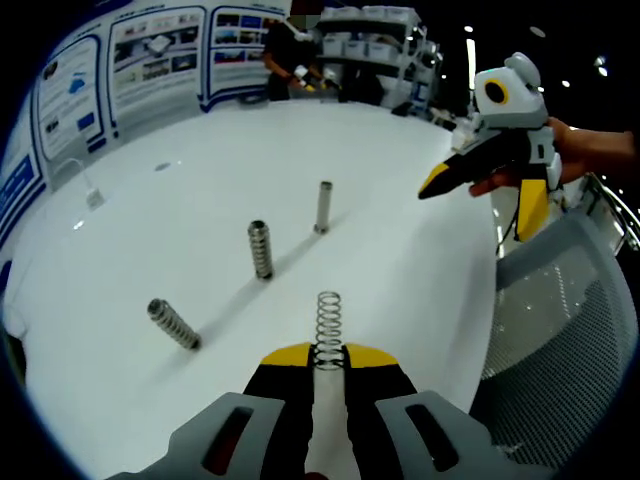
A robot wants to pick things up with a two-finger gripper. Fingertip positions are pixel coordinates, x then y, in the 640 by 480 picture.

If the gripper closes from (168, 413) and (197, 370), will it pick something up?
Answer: No

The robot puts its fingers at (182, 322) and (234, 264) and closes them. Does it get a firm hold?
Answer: No

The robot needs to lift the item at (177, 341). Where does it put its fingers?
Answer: [[162, 348], [194, 308]]

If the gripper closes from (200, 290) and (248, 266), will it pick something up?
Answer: No

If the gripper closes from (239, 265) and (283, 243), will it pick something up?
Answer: Yes

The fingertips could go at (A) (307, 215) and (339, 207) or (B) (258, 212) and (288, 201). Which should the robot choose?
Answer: A

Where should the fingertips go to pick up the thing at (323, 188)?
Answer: [[301, 204], [346, 215]]

